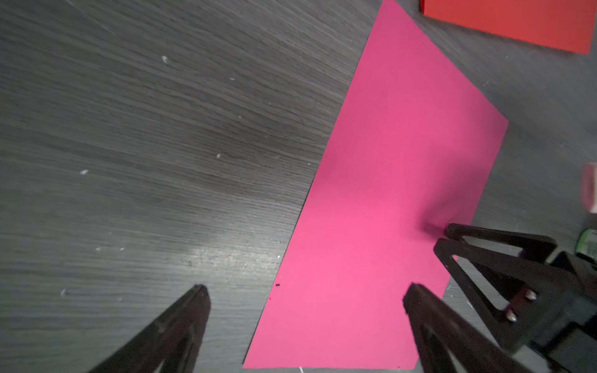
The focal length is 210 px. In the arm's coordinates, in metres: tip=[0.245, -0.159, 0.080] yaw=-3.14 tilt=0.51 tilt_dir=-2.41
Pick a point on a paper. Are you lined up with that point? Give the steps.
Paper: at (388, 180)
Spot straight below the gripper: (268, 240)
Offset right in the picture ~ 0.111 m
Offset up in the picture ~ 0.037 m
Picture right, in the arm's axes = (cos(yaw), sin(yaw)) = (cos(-3.14), sin(-3.14)) = (-1.000, -0.002)
Picture up, in the arm's axes = (-sin(yaw), cos(yaw)) = (0.002, -1.000)
Move = offset right * picture right + offset up * picture up = 0.111 * (-1.000, -0.002) + 0.037 * (0.002, -1.000) = (-0.111, -0.037) m
Target = tip + move = (0.245, -0.159) + (-0.111, -0.037) = (0.134, -0.196) m
Distance to move = sqrt((-0.111)**2 + (-0.037)**2) = 0.117 m
Lined up (within 0.02 m)? 0.117 >= 0.02, so no
